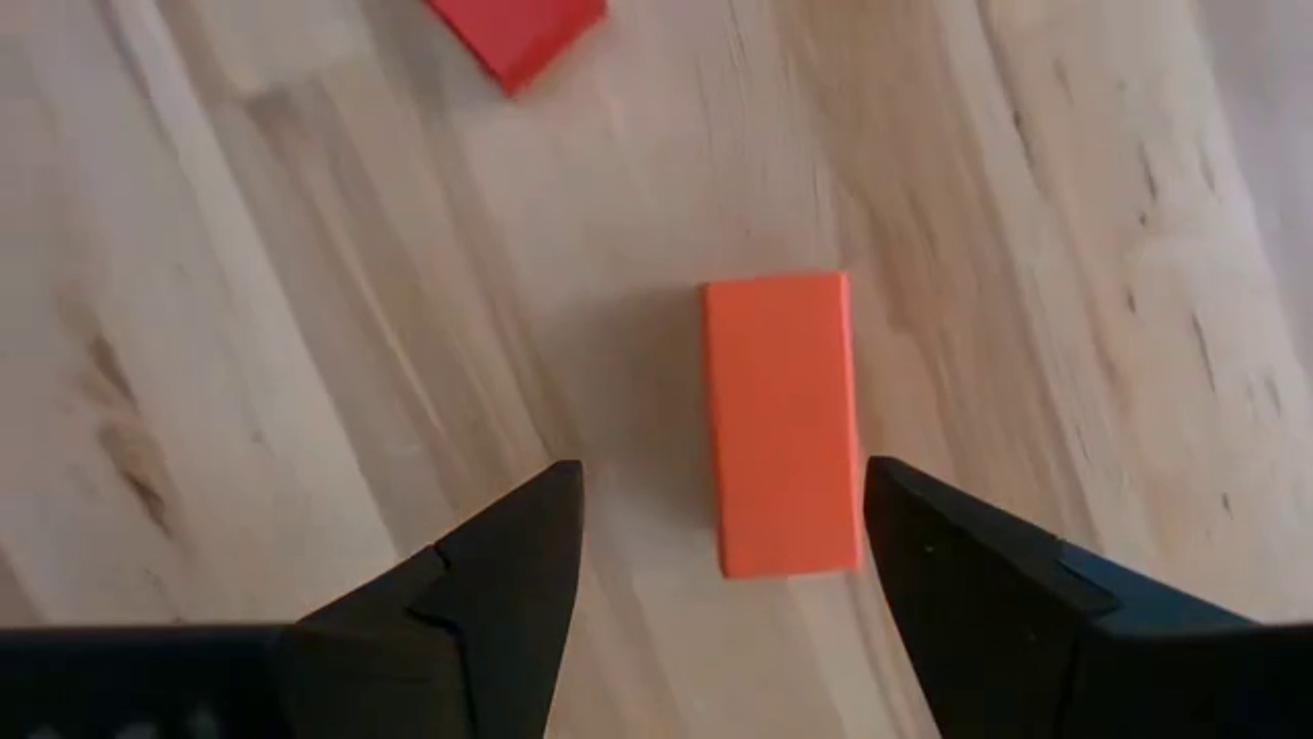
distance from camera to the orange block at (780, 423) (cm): 12.9
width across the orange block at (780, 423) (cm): 2.8
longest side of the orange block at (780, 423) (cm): 5.9
